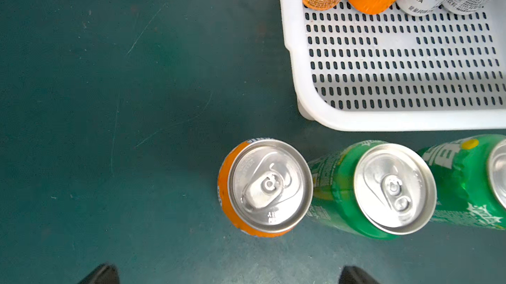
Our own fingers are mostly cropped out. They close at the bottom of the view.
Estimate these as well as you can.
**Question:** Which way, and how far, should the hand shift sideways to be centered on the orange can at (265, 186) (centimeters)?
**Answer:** right: 2 centimetres

